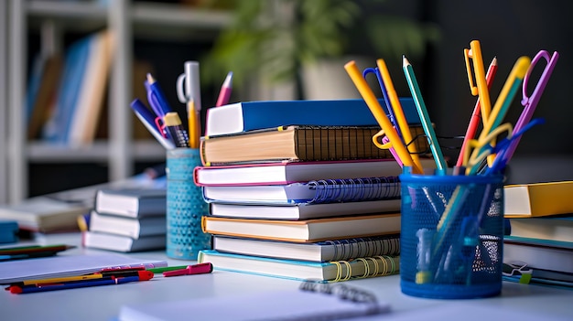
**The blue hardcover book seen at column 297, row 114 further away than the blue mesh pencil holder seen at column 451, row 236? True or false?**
True.

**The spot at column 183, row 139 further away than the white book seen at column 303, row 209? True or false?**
True.

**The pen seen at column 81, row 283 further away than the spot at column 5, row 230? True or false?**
False.

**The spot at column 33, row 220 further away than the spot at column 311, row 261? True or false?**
True.

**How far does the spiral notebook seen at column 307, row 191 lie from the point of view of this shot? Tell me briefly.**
Roughly 99.7 centimetres.

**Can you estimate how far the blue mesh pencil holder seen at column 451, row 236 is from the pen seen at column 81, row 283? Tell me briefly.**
Looks like 31.7 centimetres.

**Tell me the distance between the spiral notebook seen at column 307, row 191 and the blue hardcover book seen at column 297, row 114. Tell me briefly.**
Close to 8.6 centimetres.

